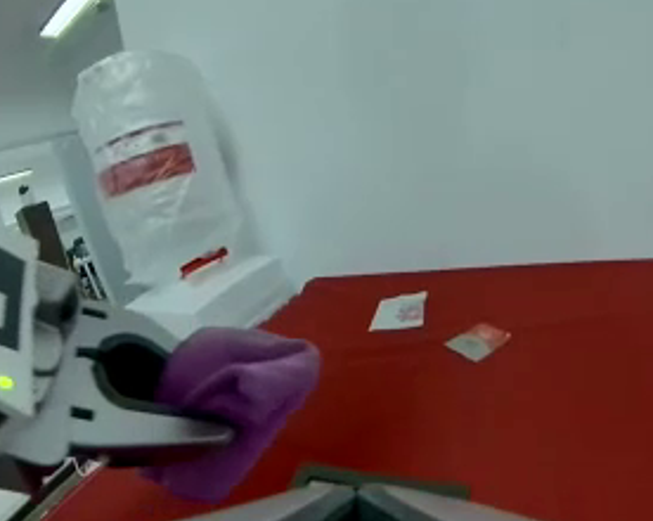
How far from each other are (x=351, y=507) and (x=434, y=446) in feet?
0.824

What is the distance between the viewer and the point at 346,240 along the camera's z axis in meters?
0.797

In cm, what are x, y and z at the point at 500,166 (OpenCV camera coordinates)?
(31.1, -17.6, 60.5)

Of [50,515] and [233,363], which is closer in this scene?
[233,363]

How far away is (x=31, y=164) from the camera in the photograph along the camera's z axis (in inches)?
147.90

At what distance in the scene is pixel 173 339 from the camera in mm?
220

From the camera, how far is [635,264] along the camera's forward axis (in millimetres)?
516

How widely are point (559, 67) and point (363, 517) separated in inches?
27.31

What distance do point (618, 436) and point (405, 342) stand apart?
29.7 centimetres

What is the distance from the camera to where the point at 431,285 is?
654 millimetres

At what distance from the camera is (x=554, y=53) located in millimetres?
502

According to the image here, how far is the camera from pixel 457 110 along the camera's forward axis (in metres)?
0.608

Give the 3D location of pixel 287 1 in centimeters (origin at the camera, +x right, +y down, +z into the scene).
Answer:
(-8.5, -54.1, 67.8)

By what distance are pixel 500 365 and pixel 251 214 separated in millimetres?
685

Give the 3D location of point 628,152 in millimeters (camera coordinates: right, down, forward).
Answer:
(505, -200, 490)

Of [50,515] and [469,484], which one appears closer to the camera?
[469,484]

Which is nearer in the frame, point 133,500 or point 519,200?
point 133,500

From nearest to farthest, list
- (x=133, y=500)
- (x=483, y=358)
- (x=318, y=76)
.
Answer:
(x=133, y=500), (x=483, y=358), (x=318, y=76)

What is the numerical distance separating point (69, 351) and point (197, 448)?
8.6 cm

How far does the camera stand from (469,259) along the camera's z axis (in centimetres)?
68.2

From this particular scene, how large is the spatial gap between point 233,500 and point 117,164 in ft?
1.980

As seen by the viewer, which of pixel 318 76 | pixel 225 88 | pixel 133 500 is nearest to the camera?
pixel 133 500

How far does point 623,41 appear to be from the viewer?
441 mm
